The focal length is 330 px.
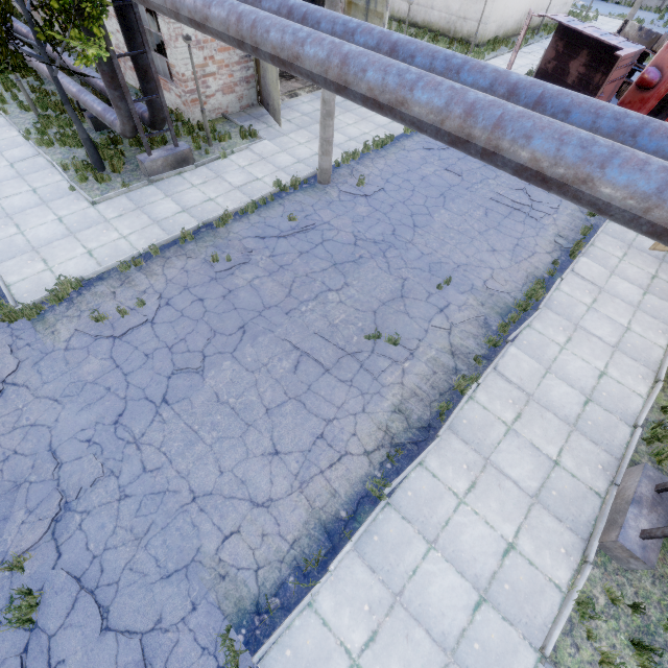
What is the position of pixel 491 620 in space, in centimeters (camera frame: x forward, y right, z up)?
(525, 247, -450)

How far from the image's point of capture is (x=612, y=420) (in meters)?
7.43

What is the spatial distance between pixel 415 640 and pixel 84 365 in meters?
8.10

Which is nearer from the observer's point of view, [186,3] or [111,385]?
[186,3]

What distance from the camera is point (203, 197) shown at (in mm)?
11203

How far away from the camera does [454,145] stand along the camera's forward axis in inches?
155

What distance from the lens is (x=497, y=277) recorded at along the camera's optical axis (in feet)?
32.2

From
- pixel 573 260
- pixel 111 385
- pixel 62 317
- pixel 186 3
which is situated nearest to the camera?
pixel 186 3

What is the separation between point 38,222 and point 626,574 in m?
16.2

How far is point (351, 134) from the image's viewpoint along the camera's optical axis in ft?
48.2

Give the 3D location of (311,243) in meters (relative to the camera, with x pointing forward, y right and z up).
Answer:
(10.22, -0.69, 2.76)

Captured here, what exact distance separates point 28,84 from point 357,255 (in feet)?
56.4

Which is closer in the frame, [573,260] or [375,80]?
[375,80]

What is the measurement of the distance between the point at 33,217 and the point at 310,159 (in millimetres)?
9328

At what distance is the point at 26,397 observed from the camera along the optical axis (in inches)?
268

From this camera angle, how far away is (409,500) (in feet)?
20.3

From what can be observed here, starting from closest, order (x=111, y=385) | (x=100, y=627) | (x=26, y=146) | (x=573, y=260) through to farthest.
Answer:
(x=100, y=627)
(x=111, y=385)
(x=573, y=260)
(x=26, y=146)

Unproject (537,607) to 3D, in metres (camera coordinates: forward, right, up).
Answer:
(5.38, 3.27, -4.41)

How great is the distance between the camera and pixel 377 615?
204 inches

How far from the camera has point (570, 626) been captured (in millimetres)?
5270

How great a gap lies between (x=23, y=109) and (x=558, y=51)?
26200mm

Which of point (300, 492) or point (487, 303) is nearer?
point (300, 492)

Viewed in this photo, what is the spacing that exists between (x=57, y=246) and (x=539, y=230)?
15.0 m
